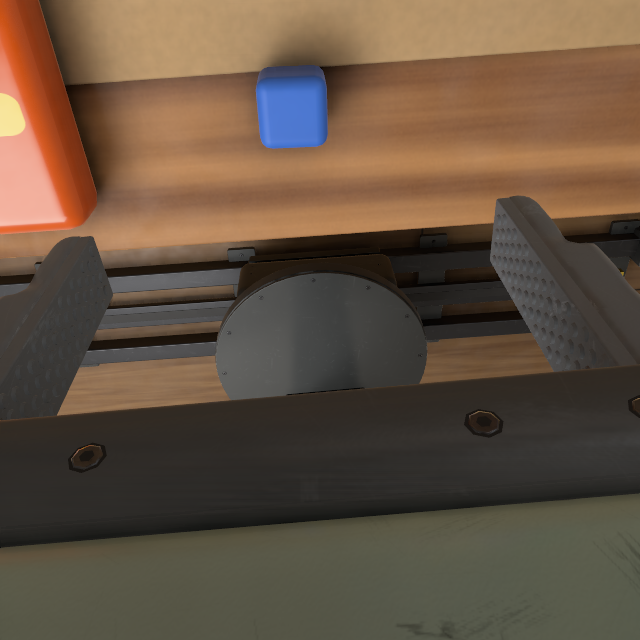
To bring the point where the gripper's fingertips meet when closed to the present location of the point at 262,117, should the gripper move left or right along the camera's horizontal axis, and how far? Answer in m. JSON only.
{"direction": "left", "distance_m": 0.022}

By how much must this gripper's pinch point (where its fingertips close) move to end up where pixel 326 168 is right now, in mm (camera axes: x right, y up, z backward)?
(10, 68, -171)

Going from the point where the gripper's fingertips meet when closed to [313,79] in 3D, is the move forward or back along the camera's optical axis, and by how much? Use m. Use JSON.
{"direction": "forward", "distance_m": 0.112}

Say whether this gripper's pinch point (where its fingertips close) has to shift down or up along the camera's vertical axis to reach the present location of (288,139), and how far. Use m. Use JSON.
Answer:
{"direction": "up", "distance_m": 0.071}

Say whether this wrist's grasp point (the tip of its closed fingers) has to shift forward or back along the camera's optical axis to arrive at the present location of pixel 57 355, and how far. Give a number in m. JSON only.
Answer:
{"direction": "back", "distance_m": 0.033}

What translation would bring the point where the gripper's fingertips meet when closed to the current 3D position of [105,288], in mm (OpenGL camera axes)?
(-54, -12, 1)

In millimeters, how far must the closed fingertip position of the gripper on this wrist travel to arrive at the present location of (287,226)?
196

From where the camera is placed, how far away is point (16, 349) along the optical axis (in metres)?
0.116

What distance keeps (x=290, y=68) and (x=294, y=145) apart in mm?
39

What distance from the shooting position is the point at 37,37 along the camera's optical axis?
26.6 centimetres

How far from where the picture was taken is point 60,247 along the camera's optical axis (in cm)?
15.1

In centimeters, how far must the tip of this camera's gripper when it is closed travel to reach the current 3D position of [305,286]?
85.1

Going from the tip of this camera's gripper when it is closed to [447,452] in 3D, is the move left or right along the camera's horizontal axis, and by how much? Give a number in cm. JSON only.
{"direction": "right", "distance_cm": 2.2}

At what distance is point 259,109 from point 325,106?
0.033 metres

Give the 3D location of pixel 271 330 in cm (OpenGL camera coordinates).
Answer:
(-9.1, -2.0, -106.5)

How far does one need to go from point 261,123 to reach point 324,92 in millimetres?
35

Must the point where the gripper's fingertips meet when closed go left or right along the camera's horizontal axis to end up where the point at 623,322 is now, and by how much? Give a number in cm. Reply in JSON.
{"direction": "right", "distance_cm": 6.3}

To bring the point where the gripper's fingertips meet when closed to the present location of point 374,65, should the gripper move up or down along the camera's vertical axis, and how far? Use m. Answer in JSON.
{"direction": "up", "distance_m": 0.115}

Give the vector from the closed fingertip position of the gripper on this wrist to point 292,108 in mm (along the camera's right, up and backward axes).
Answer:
(-7, 83, -117)

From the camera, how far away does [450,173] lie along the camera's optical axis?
339mm
